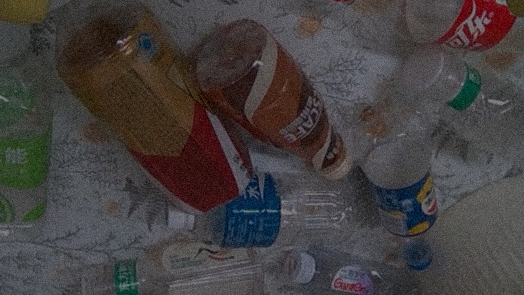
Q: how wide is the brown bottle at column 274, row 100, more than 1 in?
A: Yes
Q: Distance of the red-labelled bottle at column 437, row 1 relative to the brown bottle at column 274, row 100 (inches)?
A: 4.8 in
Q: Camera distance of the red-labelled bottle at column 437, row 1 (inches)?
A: 11.4 in
